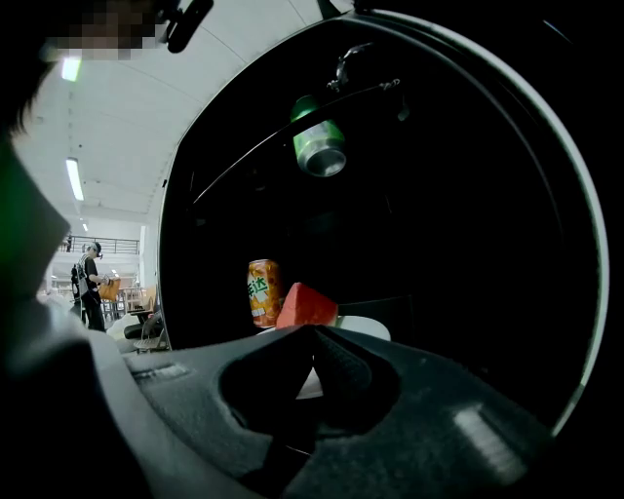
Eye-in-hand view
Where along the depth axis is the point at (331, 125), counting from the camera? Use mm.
128 mm.
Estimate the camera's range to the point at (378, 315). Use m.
0.288 m.
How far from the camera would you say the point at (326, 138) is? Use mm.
128 mm.
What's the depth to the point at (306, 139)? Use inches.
5.3 in.
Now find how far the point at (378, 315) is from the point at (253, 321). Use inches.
10.0 in.
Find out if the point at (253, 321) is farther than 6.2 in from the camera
Yes.
